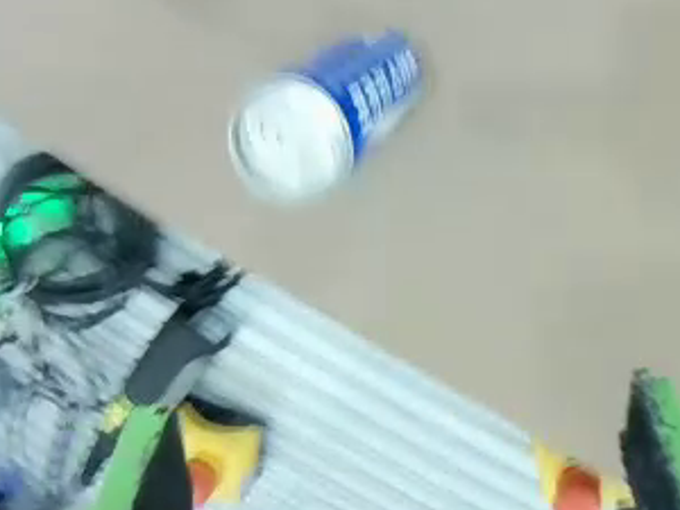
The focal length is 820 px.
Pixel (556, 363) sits 18.6 in from the camera.
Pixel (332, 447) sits 28.8 in from the camera.
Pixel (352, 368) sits 27.1 in from the camera.
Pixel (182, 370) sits 27.3 in from the camera.
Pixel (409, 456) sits 27.9 in from the camera.
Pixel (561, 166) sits 16.6 in from the camera.
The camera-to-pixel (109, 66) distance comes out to 18.7 in.
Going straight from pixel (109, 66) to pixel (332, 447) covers 16.1 in.
